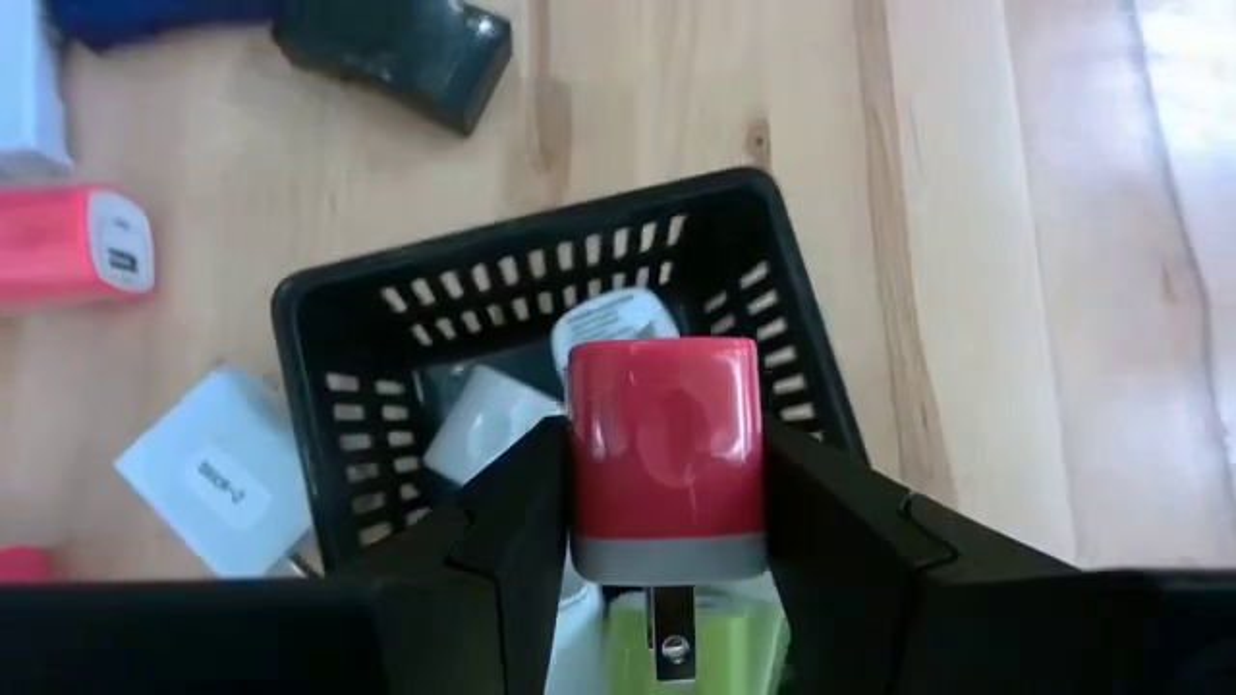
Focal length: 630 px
### The red charger block at (663, 394) is the destination. Which way should the basket at (421, 309) be pushed: left or right?
right

### Considering only width, is the red charger block at (663, 394) narrow enough to pass between fingers opened to 42 millimetres? (yes/no)
yes

### to bring the red charger block at (663, 394) to the basket at (421, 309), closer to camera or farther from camera?
farther

